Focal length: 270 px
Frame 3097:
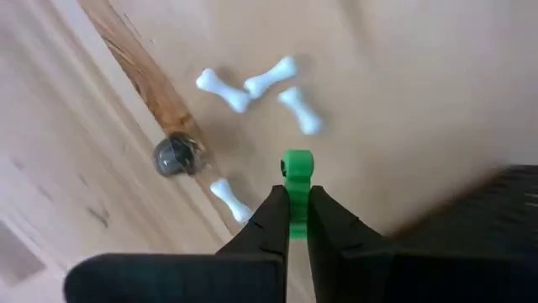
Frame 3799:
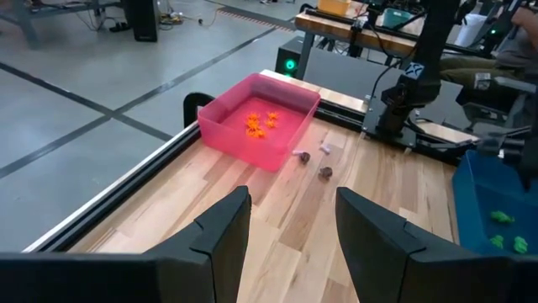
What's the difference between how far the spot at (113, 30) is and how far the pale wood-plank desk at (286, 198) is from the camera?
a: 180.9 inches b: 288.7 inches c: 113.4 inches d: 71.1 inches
c: 113.4 inches

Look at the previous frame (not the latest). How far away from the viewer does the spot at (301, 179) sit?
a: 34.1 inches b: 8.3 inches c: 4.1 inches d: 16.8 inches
c: 4.1 inches

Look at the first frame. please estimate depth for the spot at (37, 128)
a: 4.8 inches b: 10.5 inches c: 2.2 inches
a: 4.8 inches

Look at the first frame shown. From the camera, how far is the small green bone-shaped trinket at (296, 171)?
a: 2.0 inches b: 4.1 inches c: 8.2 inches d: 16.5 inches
b: 4.1 inches

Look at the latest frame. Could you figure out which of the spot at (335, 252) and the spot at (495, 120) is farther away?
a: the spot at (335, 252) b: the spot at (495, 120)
b: the spot at (495, 120)

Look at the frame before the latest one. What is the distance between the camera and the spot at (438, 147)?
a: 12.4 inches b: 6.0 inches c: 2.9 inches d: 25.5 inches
b: 6.0 inches

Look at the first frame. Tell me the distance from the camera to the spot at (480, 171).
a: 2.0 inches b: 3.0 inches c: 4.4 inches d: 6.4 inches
d: 6.4 inches

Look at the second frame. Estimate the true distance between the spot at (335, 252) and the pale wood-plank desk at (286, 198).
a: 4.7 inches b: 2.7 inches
a: 4.7 inches

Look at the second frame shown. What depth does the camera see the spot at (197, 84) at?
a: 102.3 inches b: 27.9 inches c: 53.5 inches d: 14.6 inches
a: 102.3 inches

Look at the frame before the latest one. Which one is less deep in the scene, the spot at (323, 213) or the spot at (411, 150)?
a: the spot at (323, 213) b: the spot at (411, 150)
a: the spot at (323, 213)

